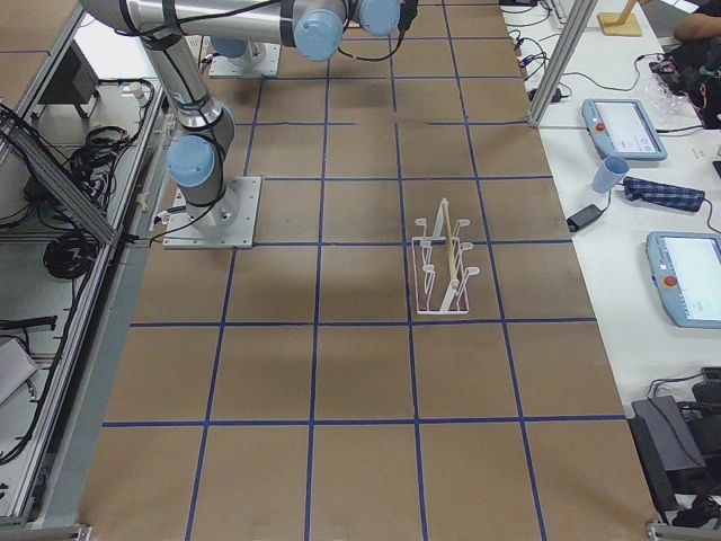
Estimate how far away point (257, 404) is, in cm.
96.5
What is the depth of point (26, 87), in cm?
148.2
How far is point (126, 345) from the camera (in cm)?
103.4
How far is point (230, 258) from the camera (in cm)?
115.8
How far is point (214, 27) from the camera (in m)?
0.70
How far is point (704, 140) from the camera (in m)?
1.47
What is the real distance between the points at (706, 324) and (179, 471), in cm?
136.6
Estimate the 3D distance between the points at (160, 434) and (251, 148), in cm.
87.8
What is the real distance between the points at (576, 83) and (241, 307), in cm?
151.5
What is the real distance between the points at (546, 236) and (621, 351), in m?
0.36
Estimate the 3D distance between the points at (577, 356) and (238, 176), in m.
1.07
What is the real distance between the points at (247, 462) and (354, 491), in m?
0.24
